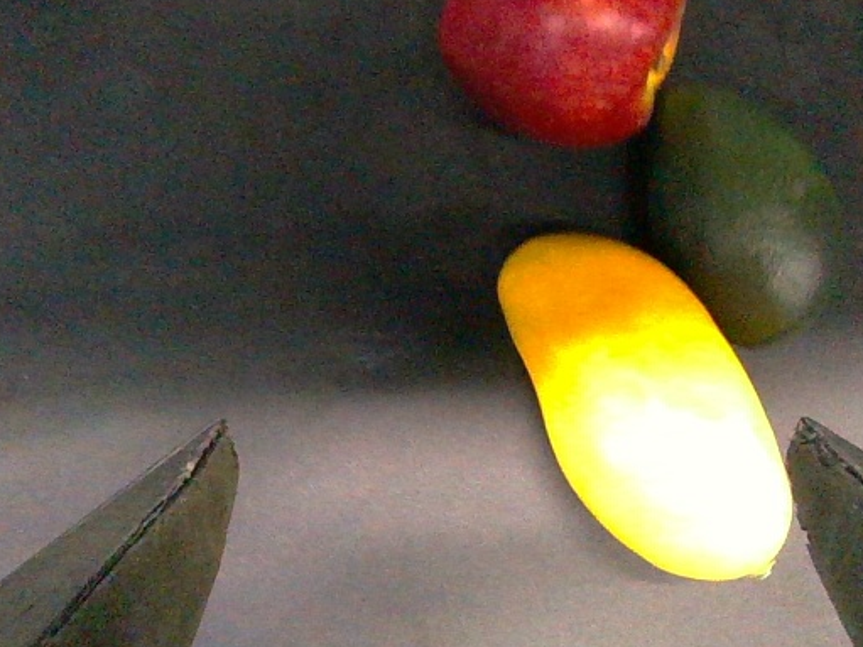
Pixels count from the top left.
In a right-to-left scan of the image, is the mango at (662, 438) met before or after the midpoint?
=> before
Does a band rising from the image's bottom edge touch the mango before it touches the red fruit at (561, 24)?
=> yes
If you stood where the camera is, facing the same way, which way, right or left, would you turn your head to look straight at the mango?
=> right
